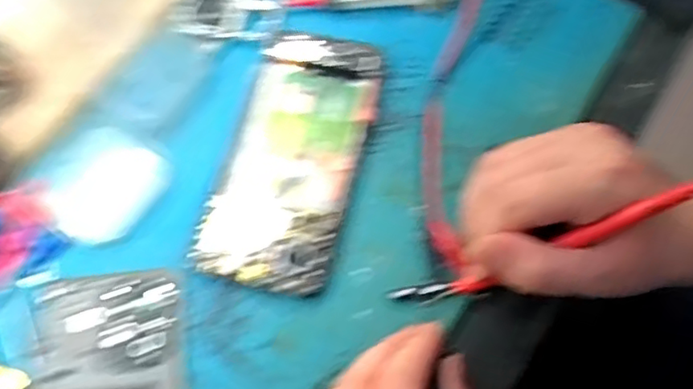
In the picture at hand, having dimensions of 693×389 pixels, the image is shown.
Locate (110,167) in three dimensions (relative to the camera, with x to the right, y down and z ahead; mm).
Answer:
(-136, -15, 362)

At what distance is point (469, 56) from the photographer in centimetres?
38.0

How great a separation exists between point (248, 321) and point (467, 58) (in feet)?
0.657

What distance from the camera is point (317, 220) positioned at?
0.336 meters

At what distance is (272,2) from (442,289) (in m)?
0.215

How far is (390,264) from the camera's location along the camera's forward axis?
33.0 cm

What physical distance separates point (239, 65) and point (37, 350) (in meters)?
0.193

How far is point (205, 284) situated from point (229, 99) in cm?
11.3

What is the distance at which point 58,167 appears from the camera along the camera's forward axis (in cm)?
36.1

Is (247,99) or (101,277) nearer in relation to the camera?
(101,277)

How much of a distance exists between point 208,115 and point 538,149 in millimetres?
191

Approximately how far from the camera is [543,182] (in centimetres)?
27.2

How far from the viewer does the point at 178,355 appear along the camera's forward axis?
12.57 inches

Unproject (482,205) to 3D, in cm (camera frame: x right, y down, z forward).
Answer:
(6.2, 0.5, 28.9)

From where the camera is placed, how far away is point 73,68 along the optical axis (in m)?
0.407

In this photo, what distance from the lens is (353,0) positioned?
0.392 meters

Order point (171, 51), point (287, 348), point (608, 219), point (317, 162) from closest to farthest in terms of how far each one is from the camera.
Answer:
point (608, 219) → point (287, 348) → point (317, 162) → point (171, 51)

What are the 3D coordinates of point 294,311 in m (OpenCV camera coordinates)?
(-0.027, 0.061, 0.326)

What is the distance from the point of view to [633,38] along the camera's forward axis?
1.230 feet

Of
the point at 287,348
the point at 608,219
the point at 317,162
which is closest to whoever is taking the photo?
the point at 608,219

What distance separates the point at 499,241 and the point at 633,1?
212 mm
